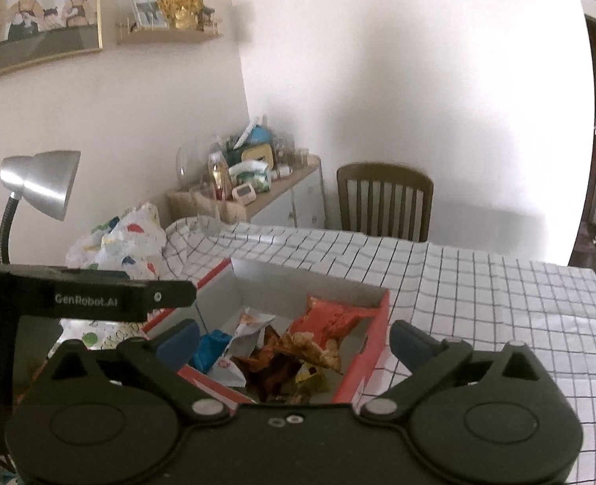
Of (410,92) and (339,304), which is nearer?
(339,304)

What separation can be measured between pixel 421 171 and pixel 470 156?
0.227 meters

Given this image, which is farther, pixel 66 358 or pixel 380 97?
pixel 380 97

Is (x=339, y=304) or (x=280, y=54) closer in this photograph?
(x=339, y=304)

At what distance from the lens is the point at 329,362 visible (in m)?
0.305

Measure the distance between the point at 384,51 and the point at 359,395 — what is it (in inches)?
46.78

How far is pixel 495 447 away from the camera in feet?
0.114

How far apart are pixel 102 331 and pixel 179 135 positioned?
2.704 feet

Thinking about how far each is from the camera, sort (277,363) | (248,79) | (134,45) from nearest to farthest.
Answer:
(277,363) < (134,45) < (248,79)

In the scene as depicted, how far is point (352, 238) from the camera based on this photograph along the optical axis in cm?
71.2

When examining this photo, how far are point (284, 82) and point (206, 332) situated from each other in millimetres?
1161

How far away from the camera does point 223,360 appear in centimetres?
34.2

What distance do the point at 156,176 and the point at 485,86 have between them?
1.287m

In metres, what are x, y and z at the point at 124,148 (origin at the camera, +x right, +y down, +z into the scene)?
(-0.557, -0.307, 0.795)

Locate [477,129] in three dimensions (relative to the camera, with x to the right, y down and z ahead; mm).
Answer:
(718, -458, 956)

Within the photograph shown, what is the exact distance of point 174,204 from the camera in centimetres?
96.1

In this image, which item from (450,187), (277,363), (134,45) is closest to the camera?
(277,363)

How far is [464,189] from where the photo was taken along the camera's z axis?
3.597 ft

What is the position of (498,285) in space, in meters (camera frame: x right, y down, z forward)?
(0.398, 0.082, 0.481)

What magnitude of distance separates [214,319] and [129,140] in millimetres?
698

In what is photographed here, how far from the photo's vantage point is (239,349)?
370 millimetres

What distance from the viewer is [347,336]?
349 millimetres

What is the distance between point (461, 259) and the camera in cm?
57.7
